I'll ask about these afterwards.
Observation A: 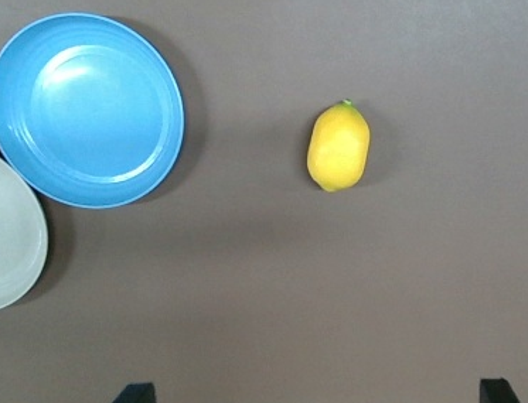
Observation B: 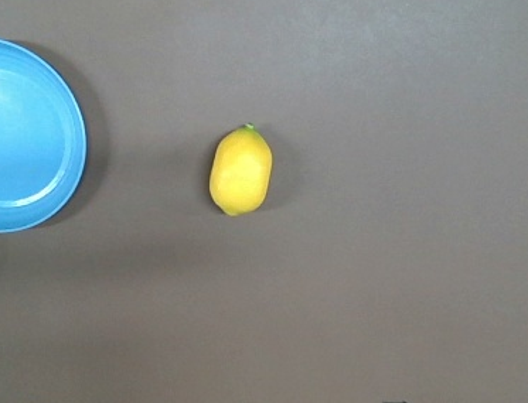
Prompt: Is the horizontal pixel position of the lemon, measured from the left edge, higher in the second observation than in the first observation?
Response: no

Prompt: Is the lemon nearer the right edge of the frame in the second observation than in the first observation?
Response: no

